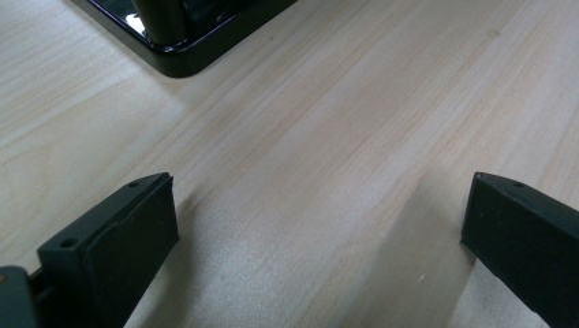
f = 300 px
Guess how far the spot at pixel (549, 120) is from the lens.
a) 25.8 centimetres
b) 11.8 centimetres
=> b) 11.8 centimetres
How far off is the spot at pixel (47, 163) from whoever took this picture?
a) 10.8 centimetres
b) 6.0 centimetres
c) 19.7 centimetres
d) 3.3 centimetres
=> a) 10.8 centimetres
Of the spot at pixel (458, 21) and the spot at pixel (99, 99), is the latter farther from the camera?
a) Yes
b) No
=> b) No
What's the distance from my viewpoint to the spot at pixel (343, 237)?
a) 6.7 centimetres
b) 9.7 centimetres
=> b) 9.7 centimetres
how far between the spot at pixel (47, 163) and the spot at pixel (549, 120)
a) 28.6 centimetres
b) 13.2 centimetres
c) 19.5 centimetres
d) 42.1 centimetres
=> c) 19.5 centimetres
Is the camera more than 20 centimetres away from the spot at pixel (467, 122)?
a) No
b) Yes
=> a) No
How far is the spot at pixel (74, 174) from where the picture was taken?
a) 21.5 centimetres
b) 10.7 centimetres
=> b) 10.7 centimetres
